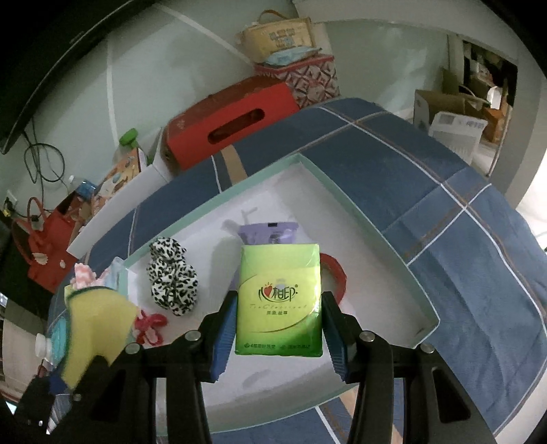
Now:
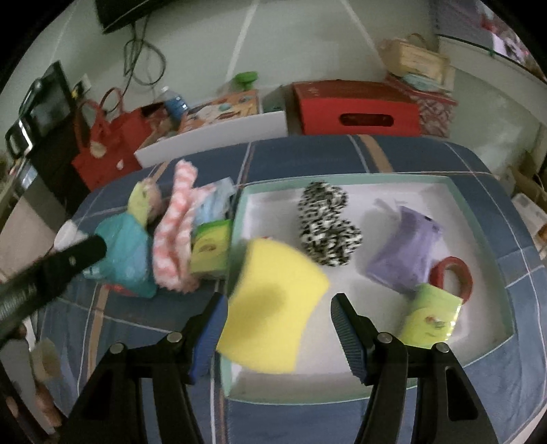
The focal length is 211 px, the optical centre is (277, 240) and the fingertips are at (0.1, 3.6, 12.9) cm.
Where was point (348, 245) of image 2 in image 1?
[184, 293]
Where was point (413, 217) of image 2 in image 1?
[245, 233]
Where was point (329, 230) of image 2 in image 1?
[171, 283]
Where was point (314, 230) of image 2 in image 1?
[158, 289]
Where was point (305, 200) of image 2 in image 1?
[152, 261]
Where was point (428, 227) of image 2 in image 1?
[265, 239]
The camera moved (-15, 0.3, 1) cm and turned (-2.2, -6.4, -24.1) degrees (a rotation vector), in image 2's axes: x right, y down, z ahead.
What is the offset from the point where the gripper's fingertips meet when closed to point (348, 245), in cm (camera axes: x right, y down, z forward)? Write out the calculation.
Same point in image 1: (184, 293)
Lens distortion: too large to triangulate
Depth by eye ≈ 19.4 cm
Right of the camera ≈ 6.9 cm
Down from the camera ≈ 0.4 cm
From the fingertips = (right, down, depth) − fingertips = (6.9, 0.4, 19.4) − (0.1, 3.6, 12.9) = (6.8, -3.2, 6.5) cm
Between the fingers? no
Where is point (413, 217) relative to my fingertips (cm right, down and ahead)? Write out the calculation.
Same point in image 1: (245, 233)
Lens distortion: too large to triangulate
Depth by eye ≈ 19.4 cm
Right of the camera ≈ 14.8 cm
Down from the camera ≈ -2.6 cm
From the fingertips = (right, down, depth) − fingertips = (14.8, -2.6, 19.4) − (0.1, 3.6, 12.9) = (14.7, -6.2, 6.5) cm
Between the fingers? no
